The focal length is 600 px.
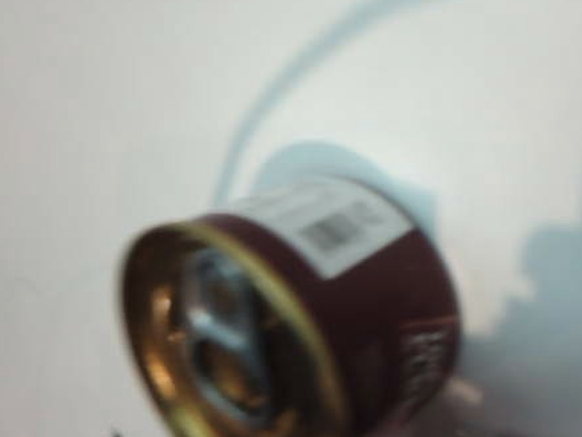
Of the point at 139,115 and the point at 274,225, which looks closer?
the point at 274,225

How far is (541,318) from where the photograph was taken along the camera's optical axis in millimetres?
98

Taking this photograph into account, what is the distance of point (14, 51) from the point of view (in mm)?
200

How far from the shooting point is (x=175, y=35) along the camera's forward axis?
14.0 cm

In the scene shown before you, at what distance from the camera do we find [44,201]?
0.726ft

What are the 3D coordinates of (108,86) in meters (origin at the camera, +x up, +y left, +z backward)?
(0.035, 0.048, -0.167)

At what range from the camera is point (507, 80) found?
0.088 meters

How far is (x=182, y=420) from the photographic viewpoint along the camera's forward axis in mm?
121

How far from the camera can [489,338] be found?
0.348 ft

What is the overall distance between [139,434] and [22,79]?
12.8 centimetres

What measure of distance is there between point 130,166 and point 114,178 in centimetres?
1.1

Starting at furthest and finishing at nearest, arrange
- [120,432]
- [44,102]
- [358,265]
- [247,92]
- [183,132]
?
[120,432]
[44,102]
[183,132]
[247,92]
[358,265]

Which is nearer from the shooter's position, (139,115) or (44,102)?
(139,115)

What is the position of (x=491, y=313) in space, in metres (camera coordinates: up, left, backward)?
(-0.017, -0.035, -0.104)

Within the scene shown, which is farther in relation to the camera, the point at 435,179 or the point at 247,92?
the point at 247,92

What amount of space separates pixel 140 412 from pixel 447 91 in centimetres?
17.0

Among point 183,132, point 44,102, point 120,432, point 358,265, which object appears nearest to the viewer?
point 358,265

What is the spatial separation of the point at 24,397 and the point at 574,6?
0.306 metres

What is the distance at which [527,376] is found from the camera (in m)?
0.103

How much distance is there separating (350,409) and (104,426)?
0.608 ft

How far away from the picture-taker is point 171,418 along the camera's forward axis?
0.399 ft

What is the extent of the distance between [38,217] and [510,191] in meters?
0.185

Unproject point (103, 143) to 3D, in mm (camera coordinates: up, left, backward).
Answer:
(21, 53, -180)
